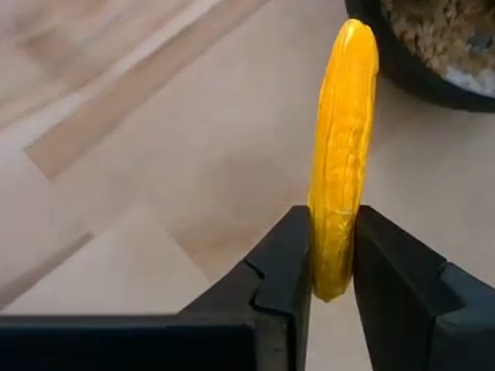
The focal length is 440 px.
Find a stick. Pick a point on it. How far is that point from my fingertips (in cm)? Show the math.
Where the fingertips would meet: pixel (338, 228), depth ≈ 11.0 cm
Stick: pixel (344, 143), depth ≈ 9.8 cm
Forward = object depth − fingertip depth = 9.8 − 11.0 = -1.2 cm
Right of the fingertips ≈ 0.0 cm
Down from the fingertips ≈ -2.1 cm
Distance = √(forward² + right² + down²) = √((-1.2)² + 0.0² + (-2.1)²) = 2.4 cm
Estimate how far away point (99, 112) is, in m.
0.173
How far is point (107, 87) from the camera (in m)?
0.174
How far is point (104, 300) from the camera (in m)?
0.170
